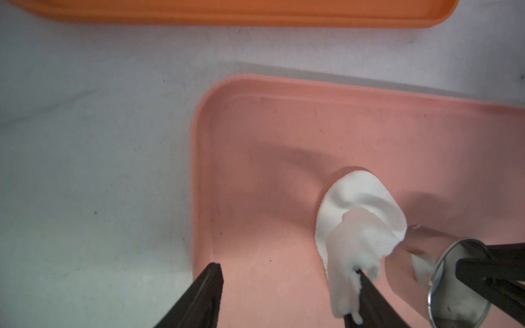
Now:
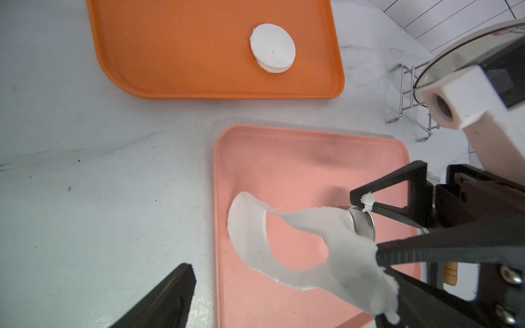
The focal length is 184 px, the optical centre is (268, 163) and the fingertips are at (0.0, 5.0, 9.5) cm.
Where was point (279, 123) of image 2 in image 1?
[324, 76]
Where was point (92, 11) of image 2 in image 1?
out of view
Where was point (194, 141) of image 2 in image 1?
[160, 106]
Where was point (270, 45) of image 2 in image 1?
out of view
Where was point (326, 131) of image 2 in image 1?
[412, 92]
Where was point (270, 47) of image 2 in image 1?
out of view
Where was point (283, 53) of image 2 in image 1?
out of view
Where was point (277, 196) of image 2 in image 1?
[313, 210]
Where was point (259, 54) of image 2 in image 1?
out of view
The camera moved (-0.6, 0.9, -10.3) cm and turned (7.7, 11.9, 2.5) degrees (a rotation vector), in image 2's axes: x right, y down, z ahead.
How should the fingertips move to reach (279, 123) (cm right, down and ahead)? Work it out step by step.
In image 1: (324, 76)
Lens distortion: small
Corrected for the turn = (324, 76) rotated by (-7.7, -11.9, -2.5) degrees = (279, 106)
Shift in y = 106 - 123 = -17 px
Pixels from centre = 106 - 163 = -57 px
Depth = (focal length * move down - pixels from centre * move ahead) / shift = (184 * 0.9 - (-57) * (-10.3)) / (-17) = (165.6 - 587.1) / (-17) = -421.5 / (-17) = 24.8 cm
Right of the camera ≈ 1.5 cm
Down from the camera ≈ -5.0 cm
From the fingertips = (right, down, depth) - fingertips = (1.5, -5.0, 24.8) - (0.0, 5.0, 9.5) = (1.5, -10.0, 15.3) cm
Is that point where the fingertips would close? no
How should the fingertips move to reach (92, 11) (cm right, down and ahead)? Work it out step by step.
In image 1: out of view, so can't triangulate
Depth by eye ≈ 16.2 cm
Right of the camera ≈ -15.6 cm
Down from the camera ≈ -12.6 cm
From the fingertips = (right, down, depth) - fingertips = (-15.6, -12.6, 16.2) - (0.0, 5.0, 9.5) = (-15.6, -17.6, 6.7) cm
Is that point where the fingertips would close? no
